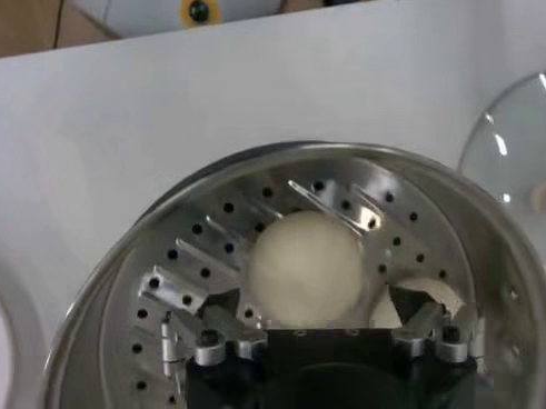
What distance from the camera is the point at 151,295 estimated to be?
9.60 inches

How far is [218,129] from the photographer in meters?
0.391

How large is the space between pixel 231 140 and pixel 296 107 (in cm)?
7.8

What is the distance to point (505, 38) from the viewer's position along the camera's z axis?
0.417 meters

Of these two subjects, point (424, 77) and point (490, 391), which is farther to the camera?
point (424, 77)

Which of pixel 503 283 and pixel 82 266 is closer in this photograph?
pixel 503 283

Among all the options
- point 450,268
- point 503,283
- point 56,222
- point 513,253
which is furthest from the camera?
point 56,222

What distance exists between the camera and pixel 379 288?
0.874ft

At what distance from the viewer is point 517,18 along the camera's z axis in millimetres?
417

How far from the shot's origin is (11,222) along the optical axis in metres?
0.374

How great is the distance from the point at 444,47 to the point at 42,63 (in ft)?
1.374

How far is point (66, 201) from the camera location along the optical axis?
37.9 cm

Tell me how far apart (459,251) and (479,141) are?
22.2 cm

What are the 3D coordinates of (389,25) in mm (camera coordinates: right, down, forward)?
(131, -200, 402)

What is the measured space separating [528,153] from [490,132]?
2.35 inches

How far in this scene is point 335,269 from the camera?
0.712 ft

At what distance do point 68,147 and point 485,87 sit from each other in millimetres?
462

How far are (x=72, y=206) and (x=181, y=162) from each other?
0.114 meters

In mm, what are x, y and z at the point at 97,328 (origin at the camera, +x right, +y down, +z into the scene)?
(-108, 76, 234)

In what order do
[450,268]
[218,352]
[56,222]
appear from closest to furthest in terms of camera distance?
1. [218,352]
2. [450,268]
3. [56,222]

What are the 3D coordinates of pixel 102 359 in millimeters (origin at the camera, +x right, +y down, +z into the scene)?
(-108, 99, 243)

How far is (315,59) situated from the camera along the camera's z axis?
0.397m

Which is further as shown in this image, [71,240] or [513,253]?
[71,240]
